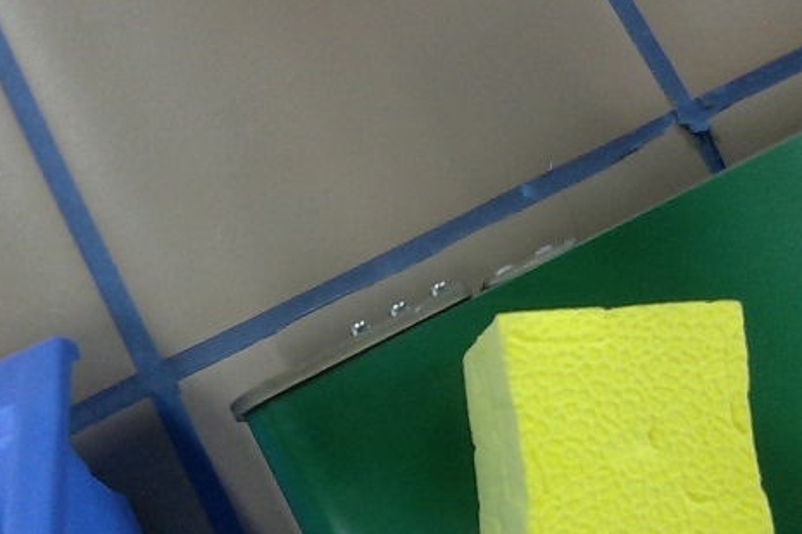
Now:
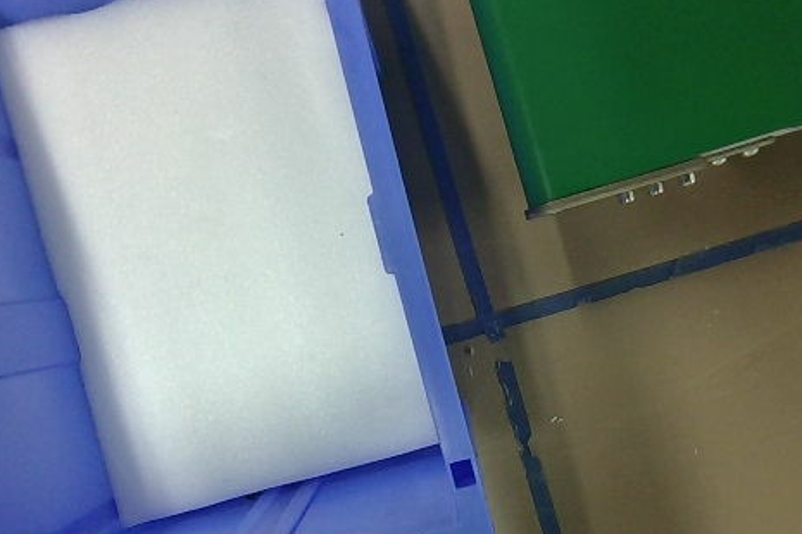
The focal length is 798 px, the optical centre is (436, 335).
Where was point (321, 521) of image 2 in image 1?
out of view
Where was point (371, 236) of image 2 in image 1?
out of view
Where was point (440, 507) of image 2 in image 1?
out of view
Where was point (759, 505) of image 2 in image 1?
out of view
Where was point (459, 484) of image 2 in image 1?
out of view
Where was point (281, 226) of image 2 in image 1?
out of view
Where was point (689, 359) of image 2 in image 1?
out of view
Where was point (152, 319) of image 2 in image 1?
out of view
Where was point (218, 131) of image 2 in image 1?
out of view
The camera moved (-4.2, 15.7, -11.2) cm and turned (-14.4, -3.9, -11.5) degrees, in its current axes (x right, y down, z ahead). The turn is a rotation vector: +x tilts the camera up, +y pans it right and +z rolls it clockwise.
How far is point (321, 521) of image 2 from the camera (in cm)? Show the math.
Match in image 1: out of view, so can't triangulate
Depth by eye ~ 34.9 cm
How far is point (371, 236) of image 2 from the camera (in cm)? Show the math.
Match in image 1: out of view, so can't triangulate
Depth by eye ~ 39.8 cm
